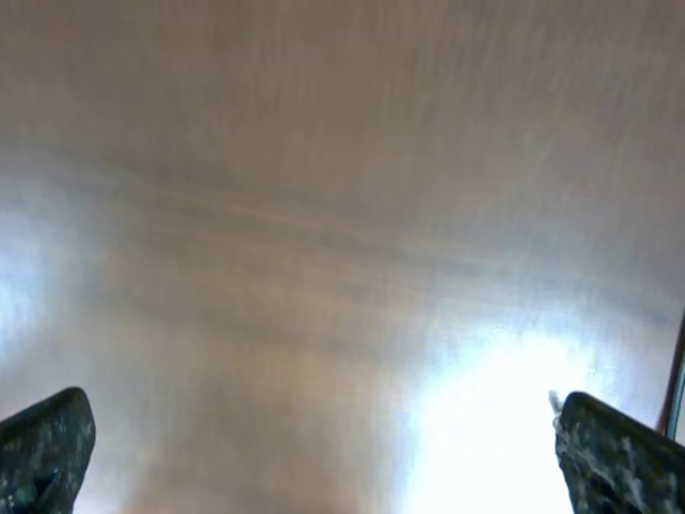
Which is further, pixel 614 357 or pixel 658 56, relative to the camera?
pixel 614 357

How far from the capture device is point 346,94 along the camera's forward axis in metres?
0.252

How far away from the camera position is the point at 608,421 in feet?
0.266

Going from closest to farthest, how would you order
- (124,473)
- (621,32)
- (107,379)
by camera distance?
(621,32) < (107,379) < (124,473)

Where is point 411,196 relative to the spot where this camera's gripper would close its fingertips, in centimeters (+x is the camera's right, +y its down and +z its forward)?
(4.4, -6.9, 17.0)

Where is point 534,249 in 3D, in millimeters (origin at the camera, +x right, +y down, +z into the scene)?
(109, -4, 268)

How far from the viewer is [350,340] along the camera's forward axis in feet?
0.964

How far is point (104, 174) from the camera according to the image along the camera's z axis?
0.900 ft

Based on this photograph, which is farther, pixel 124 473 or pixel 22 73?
pixel 124 473

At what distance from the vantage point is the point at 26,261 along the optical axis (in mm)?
295

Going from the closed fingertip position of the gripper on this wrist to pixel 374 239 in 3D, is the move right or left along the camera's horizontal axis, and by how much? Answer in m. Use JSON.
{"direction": "right", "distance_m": 0.024}

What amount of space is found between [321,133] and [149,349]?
0.605 feet

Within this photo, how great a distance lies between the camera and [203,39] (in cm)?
24.9

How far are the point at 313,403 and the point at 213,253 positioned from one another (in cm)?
12.0

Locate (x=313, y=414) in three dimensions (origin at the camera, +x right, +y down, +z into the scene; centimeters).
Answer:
(-2.0, 10.7, 31.2)

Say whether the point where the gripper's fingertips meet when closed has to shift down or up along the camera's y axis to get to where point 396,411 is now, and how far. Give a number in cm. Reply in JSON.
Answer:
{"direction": "down", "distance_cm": 6.7}

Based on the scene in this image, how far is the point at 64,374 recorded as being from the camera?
31.9 centimetres

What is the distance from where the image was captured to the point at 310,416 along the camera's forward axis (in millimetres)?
313

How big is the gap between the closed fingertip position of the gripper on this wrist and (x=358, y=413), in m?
0.226

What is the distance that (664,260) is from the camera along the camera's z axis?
26.5cm

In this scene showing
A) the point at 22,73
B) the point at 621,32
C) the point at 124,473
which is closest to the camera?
the point at 621,32

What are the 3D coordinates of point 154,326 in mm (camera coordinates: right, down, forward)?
(-125, 46, 302)

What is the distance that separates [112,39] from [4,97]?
7.9 cm

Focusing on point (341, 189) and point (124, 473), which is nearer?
point (341, 189)

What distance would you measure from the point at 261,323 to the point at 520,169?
0.178 m

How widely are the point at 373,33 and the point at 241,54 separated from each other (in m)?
0.072
